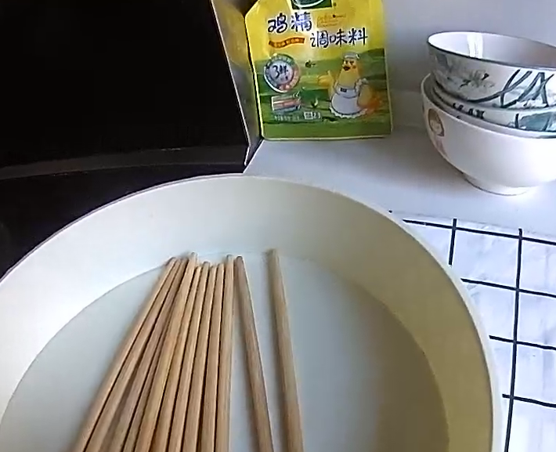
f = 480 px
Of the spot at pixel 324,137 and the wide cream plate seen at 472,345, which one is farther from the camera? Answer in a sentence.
In this photo, of the wide cream plate seen at 472,345 and the spot at pixel 324,137, the more distant one is the spot at pixel 324,137.

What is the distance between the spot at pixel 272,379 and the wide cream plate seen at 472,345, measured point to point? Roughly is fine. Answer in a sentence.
The distance of the spot at pixel 272,379 from the wide cream plate seen at 472,345 is about 4 inches.

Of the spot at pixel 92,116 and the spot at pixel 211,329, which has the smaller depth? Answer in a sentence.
Comparing the spot at pixel 92,116 and the spot at pixel 211,329, the smaller distance from the camera belongs to the spot at pixel 211,329.

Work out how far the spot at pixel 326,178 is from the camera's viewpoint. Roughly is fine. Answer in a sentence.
From the lens, the spot at pixel 326,178 is about 16 inches away.

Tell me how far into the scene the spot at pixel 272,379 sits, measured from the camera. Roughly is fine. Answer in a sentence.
The spot at pixel 272,379 has a depth from the camera of 9 inches.

